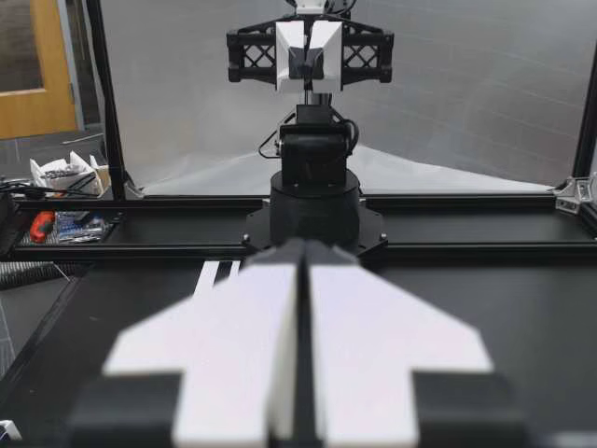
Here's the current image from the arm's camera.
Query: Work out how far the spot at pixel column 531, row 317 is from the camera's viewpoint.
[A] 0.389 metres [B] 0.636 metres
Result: [B] 0.636 metres
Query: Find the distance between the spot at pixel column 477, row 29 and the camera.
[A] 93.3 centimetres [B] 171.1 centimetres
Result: [A] 93.3 centimetres
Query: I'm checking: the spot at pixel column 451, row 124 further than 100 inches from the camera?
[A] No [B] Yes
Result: [A] No
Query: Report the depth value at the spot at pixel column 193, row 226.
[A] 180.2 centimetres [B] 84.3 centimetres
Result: [B] 84.3 centimetres
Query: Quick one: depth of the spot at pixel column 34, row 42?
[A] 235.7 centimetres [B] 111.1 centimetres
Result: [A] 235.7 centimetres
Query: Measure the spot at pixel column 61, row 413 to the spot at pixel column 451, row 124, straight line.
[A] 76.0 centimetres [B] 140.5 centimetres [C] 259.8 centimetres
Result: [A] 76.0 centimetres
